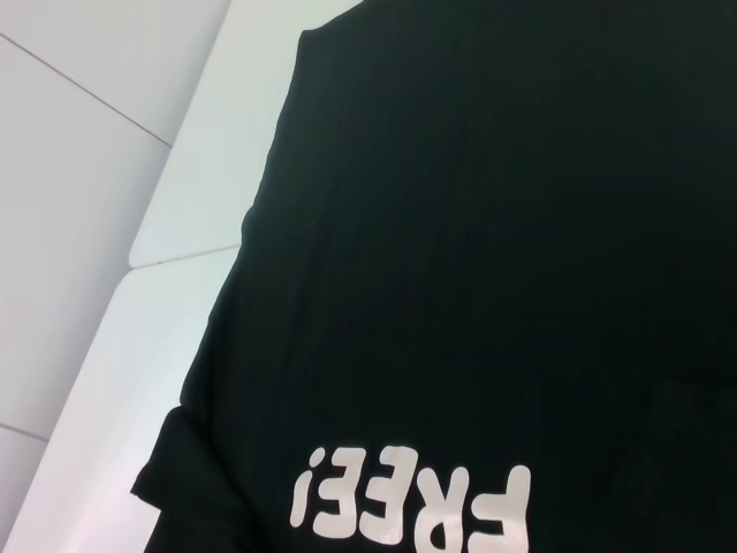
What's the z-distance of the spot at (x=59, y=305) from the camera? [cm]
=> Roughly 82.5 cm.
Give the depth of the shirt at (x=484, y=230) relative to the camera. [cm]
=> Roughly 44.2 cm.
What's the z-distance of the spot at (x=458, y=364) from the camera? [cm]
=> Roughly 40.8 cm.
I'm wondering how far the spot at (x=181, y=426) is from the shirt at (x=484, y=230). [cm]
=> Roughly 29.1 cm.
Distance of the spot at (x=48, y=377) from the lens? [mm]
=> Roughly 815 mm.
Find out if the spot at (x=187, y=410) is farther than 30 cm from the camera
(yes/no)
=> Yes.
